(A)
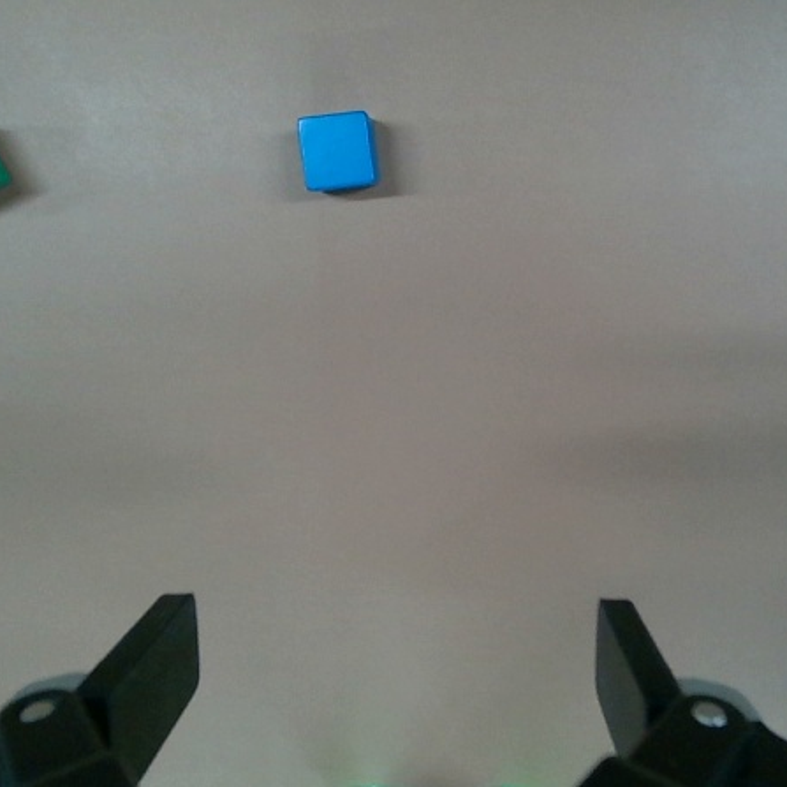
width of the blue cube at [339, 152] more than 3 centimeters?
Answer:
yes
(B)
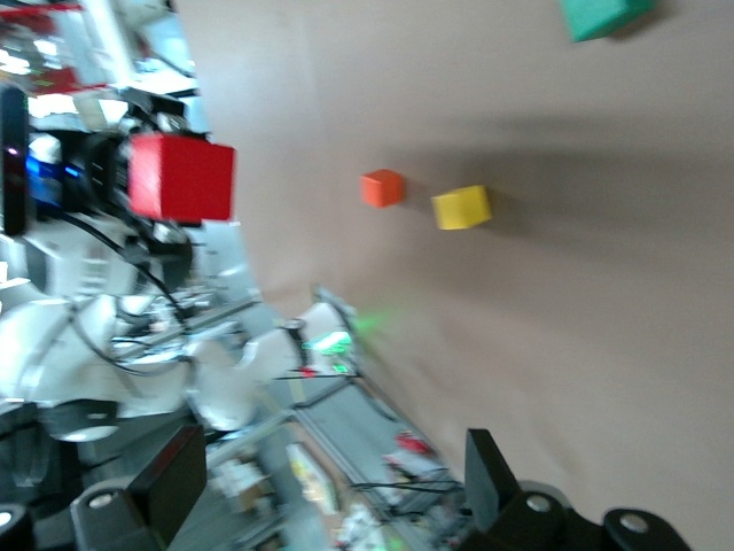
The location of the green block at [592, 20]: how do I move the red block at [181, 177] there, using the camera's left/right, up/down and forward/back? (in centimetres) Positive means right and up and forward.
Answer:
(31.7, 15.5, 8.6)
